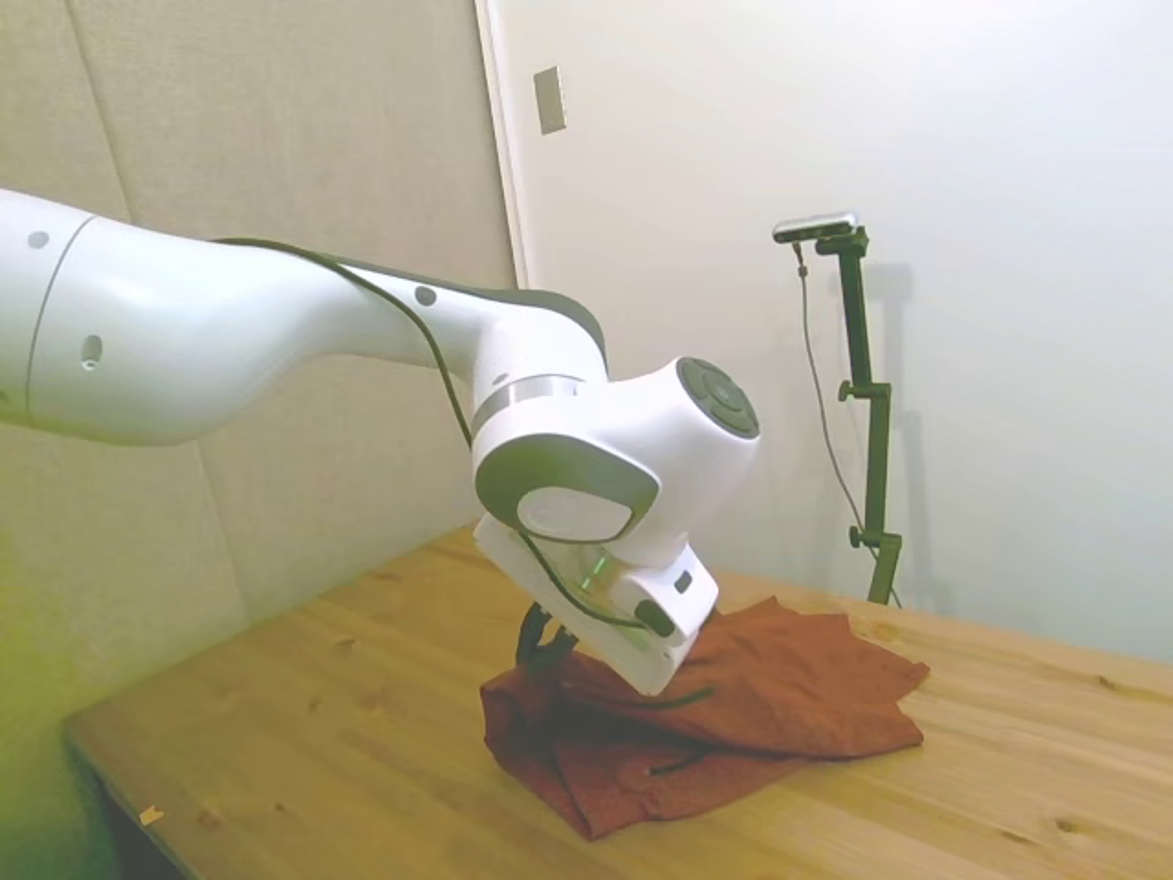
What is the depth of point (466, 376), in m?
0.511
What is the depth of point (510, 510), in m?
0.431
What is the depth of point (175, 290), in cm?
33.8
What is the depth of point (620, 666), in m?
0.572
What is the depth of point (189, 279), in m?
0.346
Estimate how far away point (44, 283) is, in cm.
31.6
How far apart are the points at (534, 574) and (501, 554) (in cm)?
3.4
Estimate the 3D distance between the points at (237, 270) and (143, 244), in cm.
4.2
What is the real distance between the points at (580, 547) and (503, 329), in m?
0.161
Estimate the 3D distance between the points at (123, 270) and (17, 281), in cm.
4.0
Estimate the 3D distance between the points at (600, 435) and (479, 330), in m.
0.127
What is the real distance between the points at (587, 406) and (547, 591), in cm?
21.4
